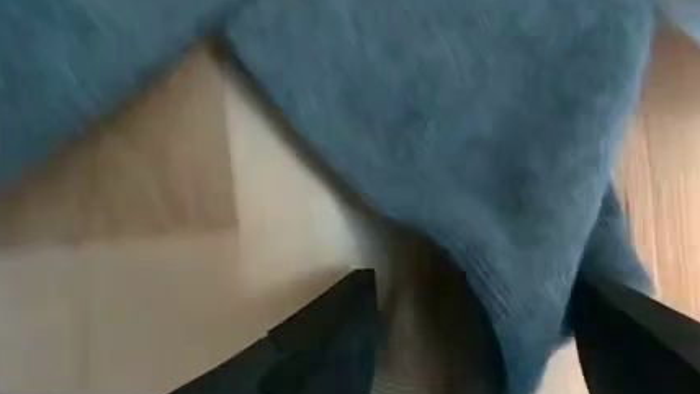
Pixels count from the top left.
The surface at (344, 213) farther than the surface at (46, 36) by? Relative to the camera, the surface at (344, 213) is deeper than the surface at (46, 36) by 2.1 centimeters.
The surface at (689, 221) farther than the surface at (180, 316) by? Relative to the camera, the surface at (689, 221) is deeper than the surface at (180, 316) by 2.0 centimeters.
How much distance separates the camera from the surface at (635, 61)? The depth of the surface at (635, 61) is 10.1 centimeters.
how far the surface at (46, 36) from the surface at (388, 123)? As the crow flies, the surface at (46, 36) to the surface at (388, 123) is 6.1 centimeters.
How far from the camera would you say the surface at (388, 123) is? From the viewpoint of this photo, the surface at (388, 123) is 10.6 centimeters away.
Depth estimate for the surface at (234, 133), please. The distance from the camera to the surface at (234, 133) comes out to 11.6 centimeters.
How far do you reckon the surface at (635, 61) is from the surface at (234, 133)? A straight line from the surface at (635, 61) to the surface at (234, 133) would be 8.4 centimeters long.
